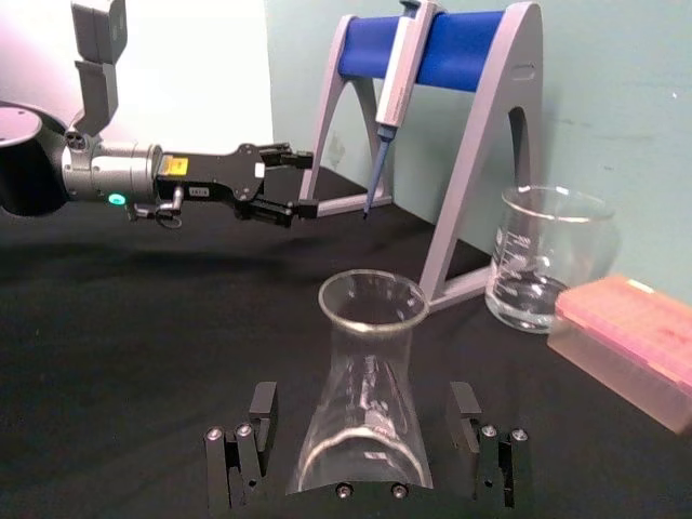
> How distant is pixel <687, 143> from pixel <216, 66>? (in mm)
Around 946 millimetres, point to point.
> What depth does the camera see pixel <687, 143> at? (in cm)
The depth is 34.0 centimetres.
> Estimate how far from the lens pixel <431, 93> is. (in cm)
Roughly 58.6 centimetres from the viewpoint.
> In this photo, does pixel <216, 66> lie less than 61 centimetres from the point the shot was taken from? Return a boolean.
false
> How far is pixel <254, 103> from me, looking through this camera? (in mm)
Somewhere near 1071 millimetres.
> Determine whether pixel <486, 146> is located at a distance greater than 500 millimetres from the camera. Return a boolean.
false
